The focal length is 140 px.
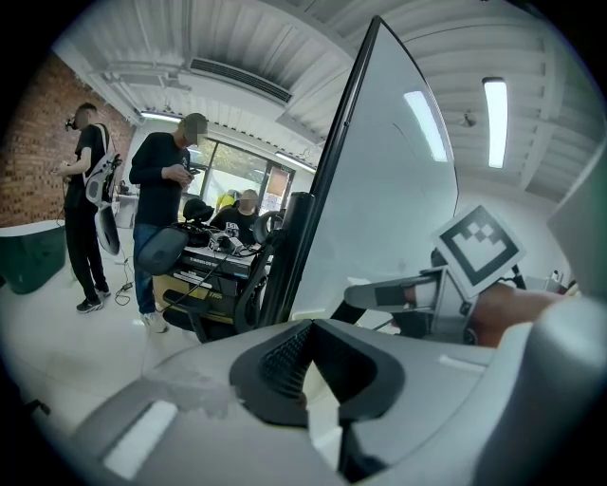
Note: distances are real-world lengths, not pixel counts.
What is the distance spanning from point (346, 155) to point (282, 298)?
20.5 centimetres

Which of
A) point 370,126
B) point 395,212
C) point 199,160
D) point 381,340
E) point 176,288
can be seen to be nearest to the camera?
point 381,340

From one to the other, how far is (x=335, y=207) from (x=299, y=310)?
16.5 cm

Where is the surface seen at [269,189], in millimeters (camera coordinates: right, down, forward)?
(-953, -1460, 3693)

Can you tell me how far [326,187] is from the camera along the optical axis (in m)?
0.168

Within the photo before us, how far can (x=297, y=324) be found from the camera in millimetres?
94

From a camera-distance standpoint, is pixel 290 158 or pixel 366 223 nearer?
pixel 366 223

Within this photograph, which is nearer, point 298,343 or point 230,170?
point 298,343

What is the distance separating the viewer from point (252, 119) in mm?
2386

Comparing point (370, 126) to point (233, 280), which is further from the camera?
point (233, 280)

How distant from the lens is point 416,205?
30.8 centimetres

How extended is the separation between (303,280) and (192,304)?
29.37 inches

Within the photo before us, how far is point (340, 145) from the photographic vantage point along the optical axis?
159 mm

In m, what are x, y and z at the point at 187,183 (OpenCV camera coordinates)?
(-0.663, -0.336, 0.640)

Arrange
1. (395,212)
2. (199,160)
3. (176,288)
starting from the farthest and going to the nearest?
1. (199,160)
2. (176,288)
3. (395,212)

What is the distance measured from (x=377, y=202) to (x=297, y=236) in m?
0.160

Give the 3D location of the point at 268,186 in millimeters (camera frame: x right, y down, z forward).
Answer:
(-975, -1531, 3661)

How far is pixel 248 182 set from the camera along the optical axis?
346.9 cm

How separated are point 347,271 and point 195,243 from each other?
32.12 inches

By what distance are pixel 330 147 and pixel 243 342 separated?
205 mm

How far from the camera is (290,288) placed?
18.3 cm

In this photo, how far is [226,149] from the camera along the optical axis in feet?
9.844

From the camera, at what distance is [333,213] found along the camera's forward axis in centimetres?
18.7
